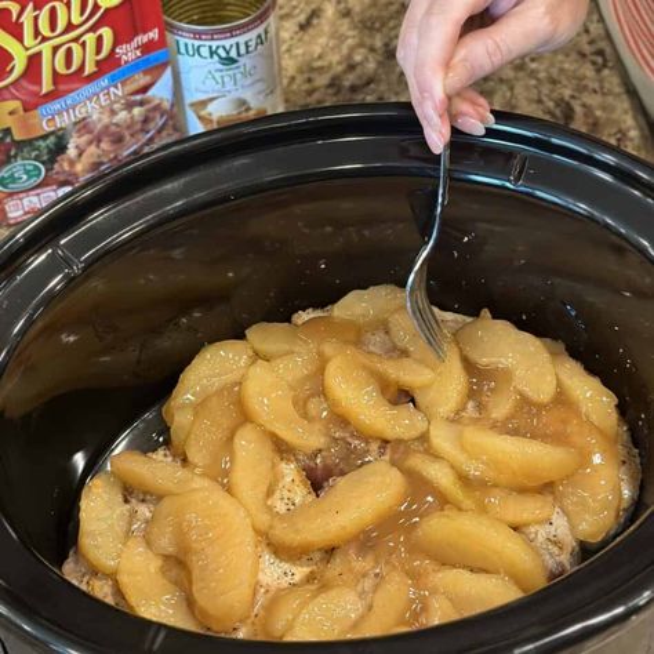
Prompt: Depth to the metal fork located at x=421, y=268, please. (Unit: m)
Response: 0.905 meters

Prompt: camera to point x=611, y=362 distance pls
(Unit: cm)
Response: 91.7 centimeters

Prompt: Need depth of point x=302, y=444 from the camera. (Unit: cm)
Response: 88.2 centimeters

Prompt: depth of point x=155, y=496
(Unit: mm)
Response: 873 millimeters

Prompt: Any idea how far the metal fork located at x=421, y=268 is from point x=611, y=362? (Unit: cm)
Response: 11.5 centimeters

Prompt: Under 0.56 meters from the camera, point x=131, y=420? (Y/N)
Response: N

